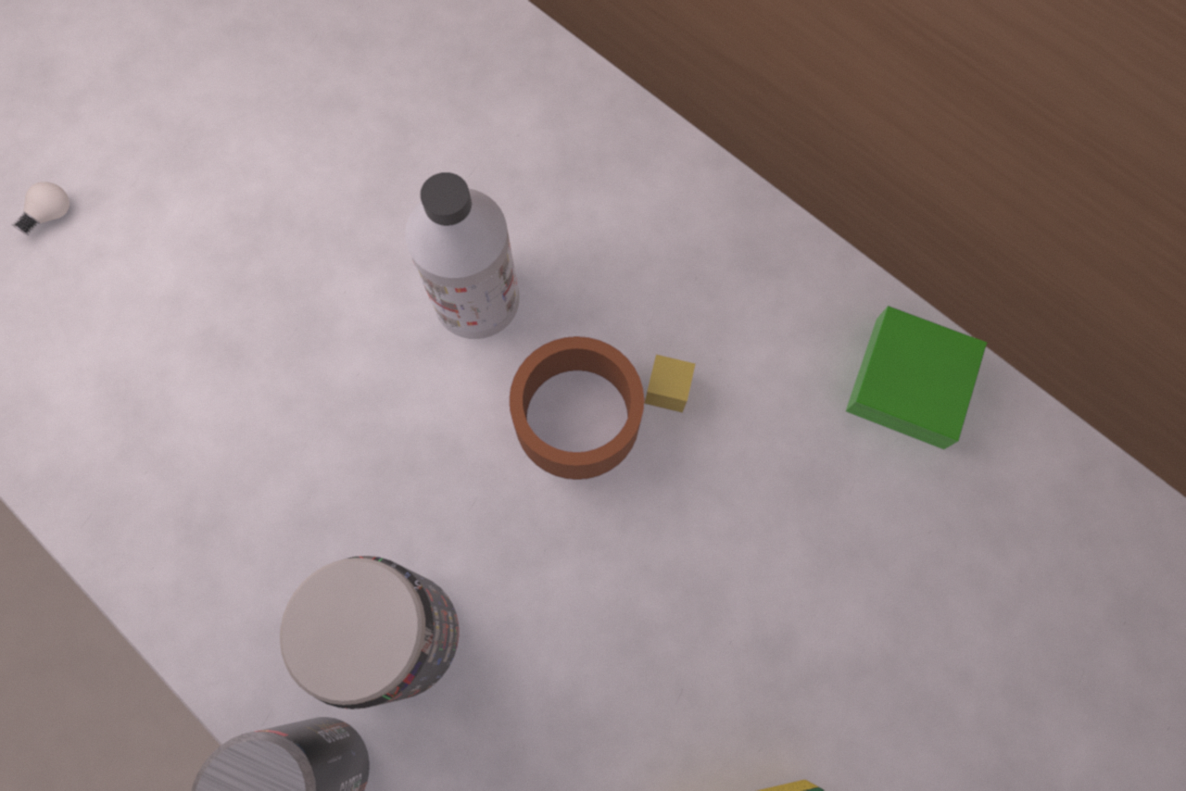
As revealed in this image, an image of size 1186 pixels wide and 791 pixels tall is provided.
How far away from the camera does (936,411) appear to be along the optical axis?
0.595 meters

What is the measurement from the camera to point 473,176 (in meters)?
0.682

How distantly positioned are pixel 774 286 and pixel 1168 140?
0.296 metres

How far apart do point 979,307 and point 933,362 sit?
12.78 inches

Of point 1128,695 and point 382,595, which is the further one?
point 1128,695

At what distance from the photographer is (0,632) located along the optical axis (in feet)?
4.641

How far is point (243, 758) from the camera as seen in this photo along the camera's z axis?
1.421ft

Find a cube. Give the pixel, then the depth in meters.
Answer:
(670,383), 0.596 meters

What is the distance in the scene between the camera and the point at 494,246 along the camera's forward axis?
0.535 m

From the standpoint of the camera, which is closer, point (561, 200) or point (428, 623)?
point (428, 623)

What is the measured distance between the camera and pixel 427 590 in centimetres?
48.8

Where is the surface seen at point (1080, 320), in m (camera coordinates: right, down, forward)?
(0.469, -0.072, 0.789)

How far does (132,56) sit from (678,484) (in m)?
0.600

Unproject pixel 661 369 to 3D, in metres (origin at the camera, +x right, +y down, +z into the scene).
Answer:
(0.050, -0.019, 0.600)

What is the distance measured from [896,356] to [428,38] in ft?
1.582

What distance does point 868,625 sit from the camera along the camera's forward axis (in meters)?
0.575

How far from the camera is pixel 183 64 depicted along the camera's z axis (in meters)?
0.713

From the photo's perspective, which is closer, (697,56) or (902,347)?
(902,347)
